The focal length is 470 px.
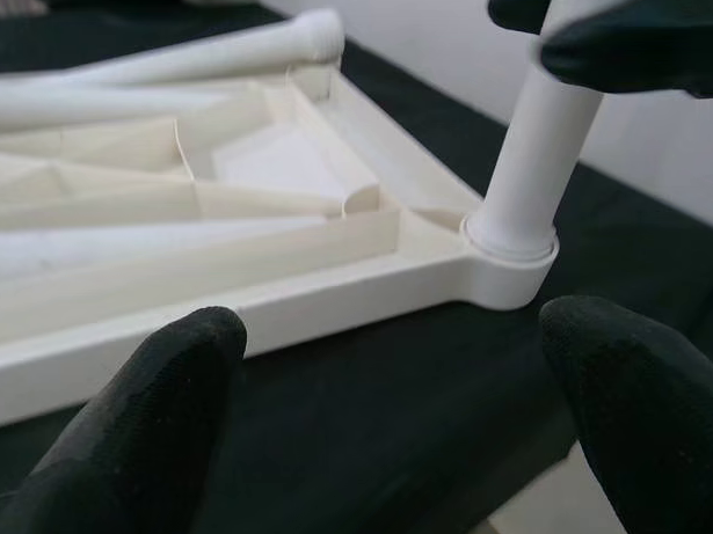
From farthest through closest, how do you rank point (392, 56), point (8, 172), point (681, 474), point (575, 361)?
point (392, 56) → point (8, 172) → point (575, 361) → point (681, 474)

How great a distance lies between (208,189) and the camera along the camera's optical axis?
0.991 feet

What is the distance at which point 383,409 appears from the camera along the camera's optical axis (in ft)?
0.750

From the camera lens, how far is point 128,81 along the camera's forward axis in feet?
1.365

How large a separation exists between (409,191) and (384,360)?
0.566 feet

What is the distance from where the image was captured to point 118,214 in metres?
0.288

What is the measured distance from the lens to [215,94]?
1.390 feet

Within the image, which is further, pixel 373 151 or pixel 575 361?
pixel 373 151

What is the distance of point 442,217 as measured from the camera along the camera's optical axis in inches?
11.59

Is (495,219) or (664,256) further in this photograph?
(664,256)

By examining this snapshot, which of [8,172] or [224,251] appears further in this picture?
[8,172]

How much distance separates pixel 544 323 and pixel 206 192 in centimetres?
25.1

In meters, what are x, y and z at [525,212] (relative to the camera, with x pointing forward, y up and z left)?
(0.253, 0.030, -0.092)

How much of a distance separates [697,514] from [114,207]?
0.304 metres

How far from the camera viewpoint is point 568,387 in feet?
0.290

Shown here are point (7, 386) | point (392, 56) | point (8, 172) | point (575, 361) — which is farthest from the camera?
point (392, 56)

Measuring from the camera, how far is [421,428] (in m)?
0.225

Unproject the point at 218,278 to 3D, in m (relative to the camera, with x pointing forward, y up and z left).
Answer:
(0.269, -0.006, 0.078)

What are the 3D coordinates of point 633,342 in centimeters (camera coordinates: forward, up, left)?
(7.4, -1.2, -4.4)

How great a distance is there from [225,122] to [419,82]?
0.901 ft

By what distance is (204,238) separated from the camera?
0.841 ft

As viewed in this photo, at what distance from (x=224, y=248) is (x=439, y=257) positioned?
0.119 meters
